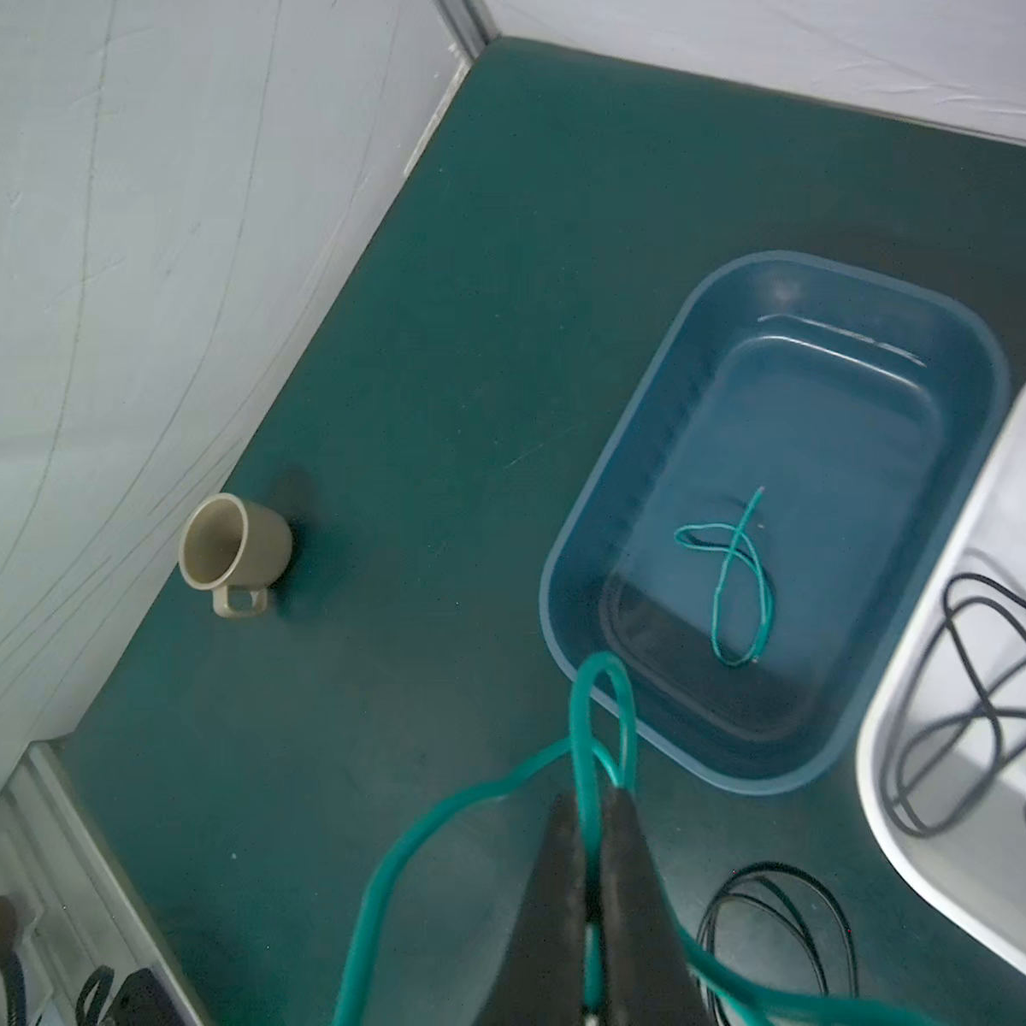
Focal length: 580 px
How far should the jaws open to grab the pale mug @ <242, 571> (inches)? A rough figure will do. 3
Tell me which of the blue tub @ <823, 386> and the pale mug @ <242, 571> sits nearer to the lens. blue tub
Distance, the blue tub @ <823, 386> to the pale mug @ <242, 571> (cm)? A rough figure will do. 42
